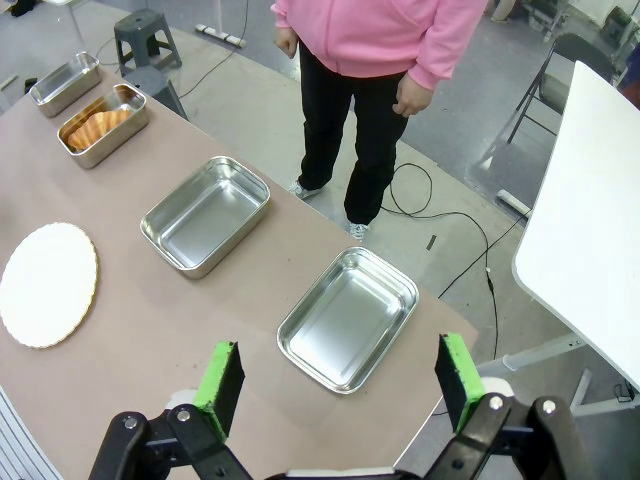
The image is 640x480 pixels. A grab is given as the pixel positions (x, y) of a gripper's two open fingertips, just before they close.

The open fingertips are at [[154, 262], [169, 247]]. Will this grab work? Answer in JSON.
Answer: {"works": true}

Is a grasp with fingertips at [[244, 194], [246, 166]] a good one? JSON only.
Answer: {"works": false, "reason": "slips"}

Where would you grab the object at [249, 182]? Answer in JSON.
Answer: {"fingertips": [[216, 240], [237, 262]]}

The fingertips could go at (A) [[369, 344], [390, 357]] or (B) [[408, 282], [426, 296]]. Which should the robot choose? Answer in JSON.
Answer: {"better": "A", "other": "slips"}

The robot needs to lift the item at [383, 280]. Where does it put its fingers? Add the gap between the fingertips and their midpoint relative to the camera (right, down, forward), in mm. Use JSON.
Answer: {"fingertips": [[300, 281], [332, 301]], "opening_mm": 54, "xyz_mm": [-6, 62, 506]}

